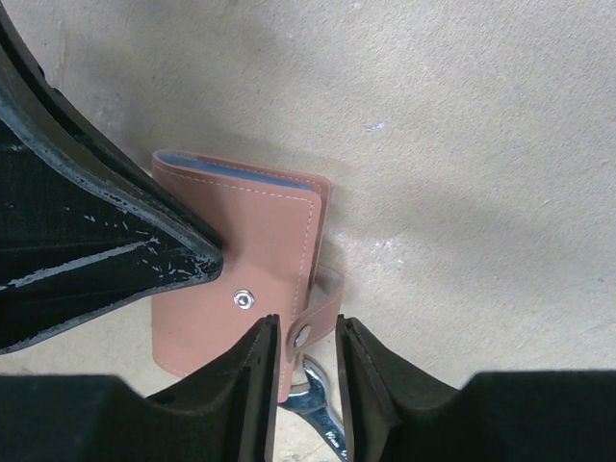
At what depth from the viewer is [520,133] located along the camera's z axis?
0.525ft

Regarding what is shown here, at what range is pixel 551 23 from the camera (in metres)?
0.145

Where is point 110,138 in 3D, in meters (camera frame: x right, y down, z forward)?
(-0.088, -0.041, 0.186)

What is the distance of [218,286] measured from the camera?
177 mm

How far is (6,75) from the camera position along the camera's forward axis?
8.2cm

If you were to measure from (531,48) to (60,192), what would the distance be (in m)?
0.161

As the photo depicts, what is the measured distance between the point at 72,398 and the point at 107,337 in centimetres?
22.4

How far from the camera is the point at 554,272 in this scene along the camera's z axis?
17.9cm

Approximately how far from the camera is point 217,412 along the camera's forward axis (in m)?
0.065

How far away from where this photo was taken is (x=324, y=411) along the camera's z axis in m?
0.224

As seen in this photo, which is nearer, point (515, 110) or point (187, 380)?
point (187, 380)

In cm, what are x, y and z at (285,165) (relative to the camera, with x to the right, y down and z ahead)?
(-1.0, -2.8, 17.9)

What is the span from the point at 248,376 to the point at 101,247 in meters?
0.065

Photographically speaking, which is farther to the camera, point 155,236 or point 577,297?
point 577,297

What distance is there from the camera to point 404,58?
0.513 ft

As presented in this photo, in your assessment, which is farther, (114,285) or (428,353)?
(428,353)

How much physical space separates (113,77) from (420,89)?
0.126 meters

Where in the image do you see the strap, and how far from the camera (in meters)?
(325, 294), 0.192 meters

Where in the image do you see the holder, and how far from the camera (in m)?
(236, 240), 0.168 m
